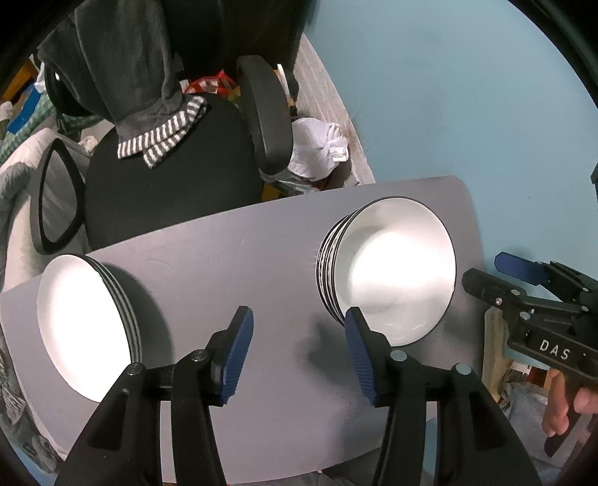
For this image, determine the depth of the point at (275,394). 9.0 inches
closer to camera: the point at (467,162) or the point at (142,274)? the point at (142,274)
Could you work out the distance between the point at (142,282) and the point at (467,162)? 18.6 inches
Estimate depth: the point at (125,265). 8.0 inches
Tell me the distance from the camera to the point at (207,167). 17.2 inches
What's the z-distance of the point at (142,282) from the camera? 8.1 inches
